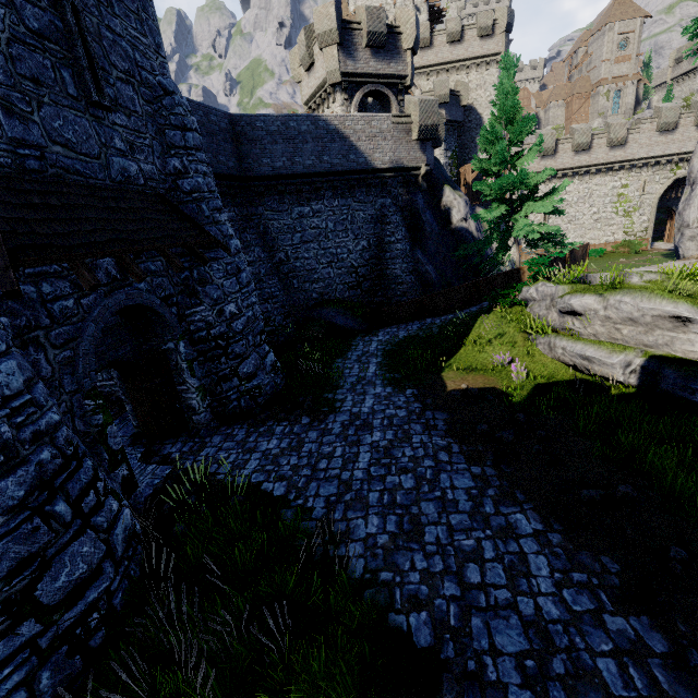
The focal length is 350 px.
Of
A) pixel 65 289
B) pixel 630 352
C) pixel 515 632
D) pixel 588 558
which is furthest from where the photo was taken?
pixel 630 352

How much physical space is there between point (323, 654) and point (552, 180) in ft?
135

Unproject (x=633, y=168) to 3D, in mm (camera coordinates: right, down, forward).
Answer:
(26762, -17003, 32875)

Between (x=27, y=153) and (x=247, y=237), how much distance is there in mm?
11434

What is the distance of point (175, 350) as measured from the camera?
30.9 ft

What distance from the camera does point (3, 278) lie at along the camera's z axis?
14.0 ft

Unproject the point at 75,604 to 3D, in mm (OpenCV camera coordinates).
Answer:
(-3654, 3421, 4668)

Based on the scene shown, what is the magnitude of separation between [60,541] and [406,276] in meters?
18.5

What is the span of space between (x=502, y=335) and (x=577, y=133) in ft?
101

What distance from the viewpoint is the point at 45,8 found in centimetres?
630

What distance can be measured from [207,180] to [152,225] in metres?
3.77

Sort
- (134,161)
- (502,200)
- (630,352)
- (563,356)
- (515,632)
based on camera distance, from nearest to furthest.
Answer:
(515,632), (134,161), (630,352), (563,356), (502,200)

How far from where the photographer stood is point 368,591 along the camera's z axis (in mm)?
5223

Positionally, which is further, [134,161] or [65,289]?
[134,161]

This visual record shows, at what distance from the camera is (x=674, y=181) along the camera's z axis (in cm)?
3284

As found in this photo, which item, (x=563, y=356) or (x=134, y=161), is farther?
(x=563, y=356)

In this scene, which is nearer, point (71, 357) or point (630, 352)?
point (71, 357)

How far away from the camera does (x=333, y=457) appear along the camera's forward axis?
329 inches

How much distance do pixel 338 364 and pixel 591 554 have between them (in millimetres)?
10042

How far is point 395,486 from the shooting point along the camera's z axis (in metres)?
7.11

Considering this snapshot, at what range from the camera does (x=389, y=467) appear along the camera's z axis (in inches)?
305

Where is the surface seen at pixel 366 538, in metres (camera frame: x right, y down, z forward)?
(0.31, 3.28, 6.06)

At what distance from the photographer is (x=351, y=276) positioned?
67.1 feet
